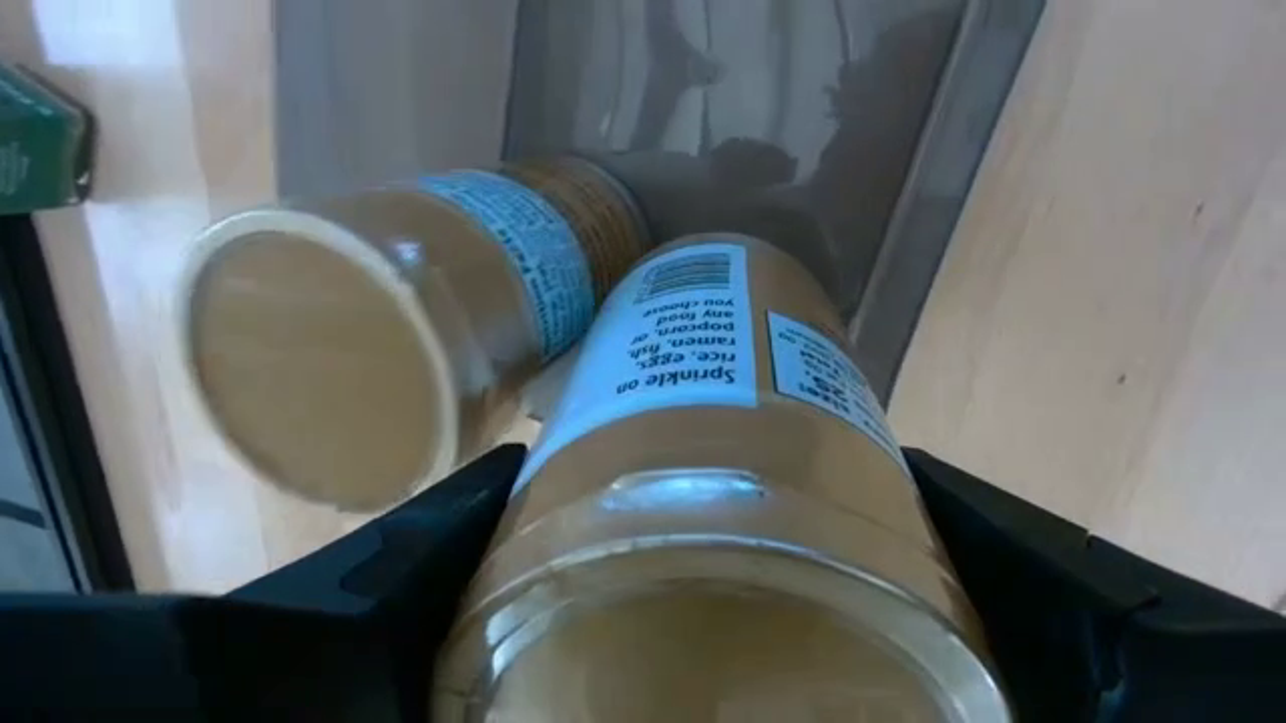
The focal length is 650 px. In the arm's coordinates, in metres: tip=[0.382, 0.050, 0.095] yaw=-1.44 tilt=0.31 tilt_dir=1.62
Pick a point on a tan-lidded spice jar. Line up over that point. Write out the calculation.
Tan-lidded spice jar: at (708, 501)
Where the gripper would land: (709, 482)
Gap right in the image ~ 0.009 m
Gap up in the image ~ 0.021 m (measured in the arm's xy plane; from this camera angle, the point appears below the landing spot)
Image right, in the arm's axes = (cos(yaw), sin(yaw)) = (cos(-1.44), sin(-1.44)) = (0.130, -0.991)
Image up, in the arm's axes = (-sin(yaw), cos(yaw)) = (0.991, 0.130)
Move = gap right * image right + gap up * image up = 0.009 * (0.130, -0.991) + 0.021 * (0.991, 0.130) = (0.022, -0.006) m
New position = tip + move = (0.382, 0.050) + (0.022, -0.006) = (0.404, 0.044) m
Length of the move = sqrt(0.022**2 + (-0.006)**2) = 0.023 m
Already lined up (within 0.02 m)? 0.023 >= 0.02, so no
